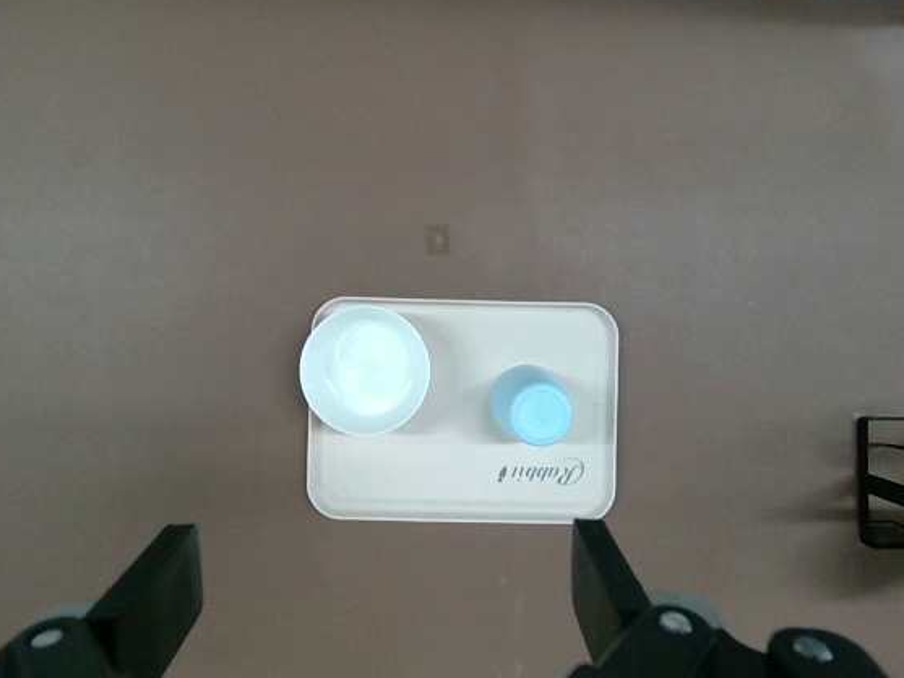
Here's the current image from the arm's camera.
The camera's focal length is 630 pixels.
(1) Looking at this photo, what's the depth of the light blue cup at (x=529, y=406) in inches?
Solution: approximately 21.5 in
(2) What left-right shift would put the TCP in line with the light blue cup at (x=529, y=406) in inches?
Solution: 3.8 in to the right
